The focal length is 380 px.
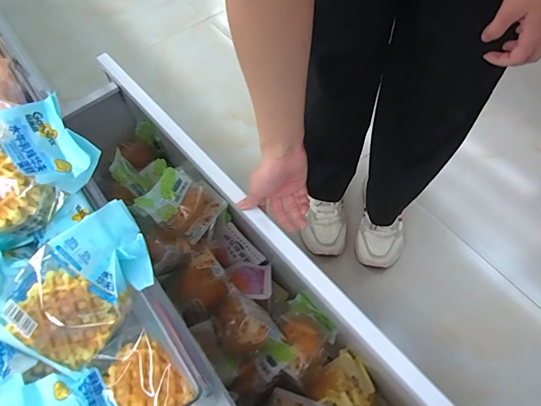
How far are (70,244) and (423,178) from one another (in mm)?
621

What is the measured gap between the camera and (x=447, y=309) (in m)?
0.879

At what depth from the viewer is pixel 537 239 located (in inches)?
34.84

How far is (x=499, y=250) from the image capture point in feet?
2.985

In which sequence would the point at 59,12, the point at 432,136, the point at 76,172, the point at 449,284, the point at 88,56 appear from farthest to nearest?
the point at 59,12 > the point at 88,56 > the point at 449,284 > the point at 432,136 > the point at 76,172

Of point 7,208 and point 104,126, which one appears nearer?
point 7,208

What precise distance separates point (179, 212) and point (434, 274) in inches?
26.50

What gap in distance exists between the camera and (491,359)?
0.751 metres

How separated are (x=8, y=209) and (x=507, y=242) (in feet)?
3.260

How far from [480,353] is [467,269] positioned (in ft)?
0.694

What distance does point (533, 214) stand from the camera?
0.925 metres

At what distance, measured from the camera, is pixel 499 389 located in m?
0.697

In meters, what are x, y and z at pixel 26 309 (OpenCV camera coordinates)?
(-0.206, 0.090, 0.325)

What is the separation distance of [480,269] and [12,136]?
3.103 ft

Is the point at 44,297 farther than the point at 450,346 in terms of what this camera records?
No

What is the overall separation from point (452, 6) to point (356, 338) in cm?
49.0

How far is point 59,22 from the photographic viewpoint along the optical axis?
1266mm

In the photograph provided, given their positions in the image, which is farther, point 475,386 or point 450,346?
point 450,346

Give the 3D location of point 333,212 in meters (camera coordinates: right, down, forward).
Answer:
(0.137, 0.019, 0.822)

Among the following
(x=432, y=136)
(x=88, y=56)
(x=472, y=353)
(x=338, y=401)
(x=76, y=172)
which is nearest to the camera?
(x=76, y=172)

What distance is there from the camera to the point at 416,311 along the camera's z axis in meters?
0.902

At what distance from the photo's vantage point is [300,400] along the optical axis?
560 mm

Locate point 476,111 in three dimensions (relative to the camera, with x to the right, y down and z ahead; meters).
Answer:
(0.358, -0.160, 0.653)
